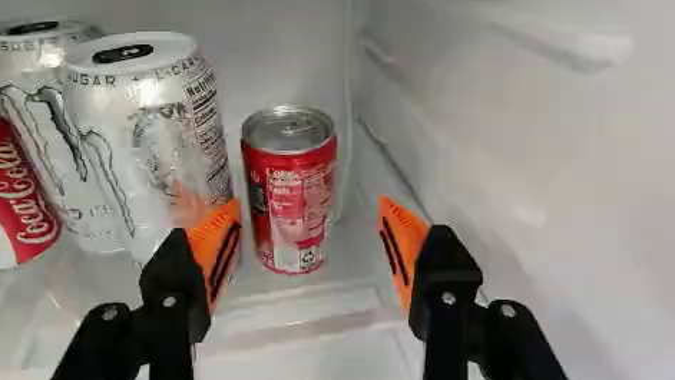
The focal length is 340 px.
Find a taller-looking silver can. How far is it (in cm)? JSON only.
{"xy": [139, 89], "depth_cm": 13.2}
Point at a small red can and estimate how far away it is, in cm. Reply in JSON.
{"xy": [288, 139], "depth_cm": 19.2}
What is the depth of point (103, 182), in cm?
15.5
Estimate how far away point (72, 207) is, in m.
0.22
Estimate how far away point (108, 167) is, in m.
0.15
